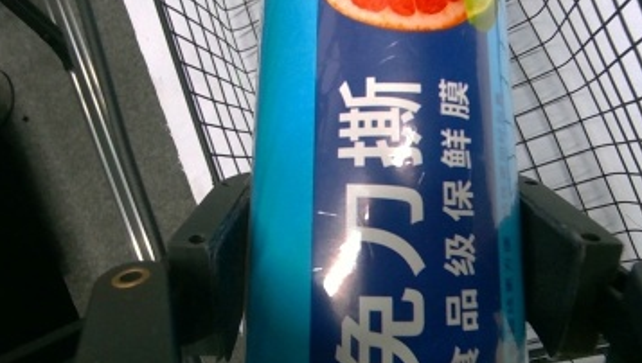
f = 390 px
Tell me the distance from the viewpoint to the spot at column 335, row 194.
6.6 cm

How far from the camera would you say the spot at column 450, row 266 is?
6.4 cm

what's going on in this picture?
a dark gripper is around a blue package with white chinese writing and a citrus picture on it, with a black wire mesh basket behind it.

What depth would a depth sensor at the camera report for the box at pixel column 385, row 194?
6.5 cm

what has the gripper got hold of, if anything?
a blue package with chinese writing

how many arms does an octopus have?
eight

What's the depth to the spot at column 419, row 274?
6.3 cm

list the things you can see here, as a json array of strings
["blue package with chinese writing", "black gripper jaws", "black wire mesh basket", "shiny metal bar", "grey floor"]

